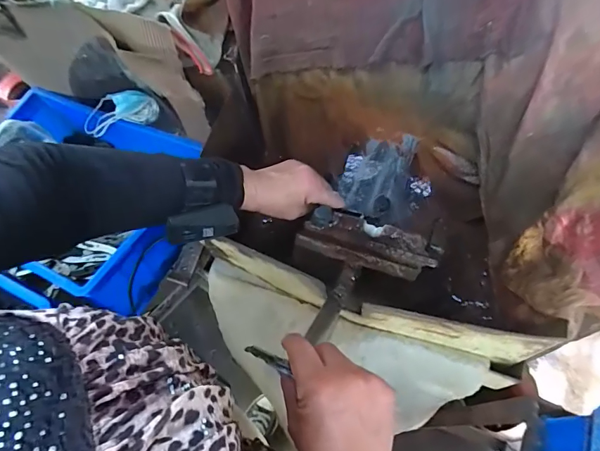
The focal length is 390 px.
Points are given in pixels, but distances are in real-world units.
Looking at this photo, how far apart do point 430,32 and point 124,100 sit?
51.1cm

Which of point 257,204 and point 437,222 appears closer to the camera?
point 257,204

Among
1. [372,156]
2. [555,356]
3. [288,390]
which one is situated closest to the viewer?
[288,390]

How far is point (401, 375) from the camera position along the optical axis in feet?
1.784

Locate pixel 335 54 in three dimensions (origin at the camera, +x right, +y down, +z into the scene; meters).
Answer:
(0.043, -0.201, 0.464)

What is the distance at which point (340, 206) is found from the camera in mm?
512

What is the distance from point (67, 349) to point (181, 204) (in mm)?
222

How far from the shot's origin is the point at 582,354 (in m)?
1.143

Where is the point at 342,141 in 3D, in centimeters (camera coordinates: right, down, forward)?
(6.4, -12.3, 57.7)

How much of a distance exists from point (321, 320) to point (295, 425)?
0.115m

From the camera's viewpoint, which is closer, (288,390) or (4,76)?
(288,390)

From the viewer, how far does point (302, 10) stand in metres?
0.452

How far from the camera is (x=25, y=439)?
165mm

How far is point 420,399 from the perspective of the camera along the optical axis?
591 millimetres

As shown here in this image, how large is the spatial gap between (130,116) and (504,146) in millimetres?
596

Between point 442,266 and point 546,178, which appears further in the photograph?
point 442,266

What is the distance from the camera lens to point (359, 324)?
50.7 cm

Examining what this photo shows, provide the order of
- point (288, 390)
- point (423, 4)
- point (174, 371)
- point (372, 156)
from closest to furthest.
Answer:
point (174, 371), point (288, 390), point (423, 4), point (372, 156)

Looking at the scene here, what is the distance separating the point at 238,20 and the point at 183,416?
53.1cm

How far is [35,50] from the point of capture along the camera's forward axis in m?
0.633

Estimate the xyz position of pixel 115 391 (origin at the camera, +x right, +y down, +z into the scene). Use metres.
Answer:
(-0.089, 0.080, 0.189)

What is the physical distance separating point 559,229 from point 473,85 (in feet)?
0.620

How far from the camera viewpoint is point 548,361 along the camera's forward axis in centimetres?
112.7
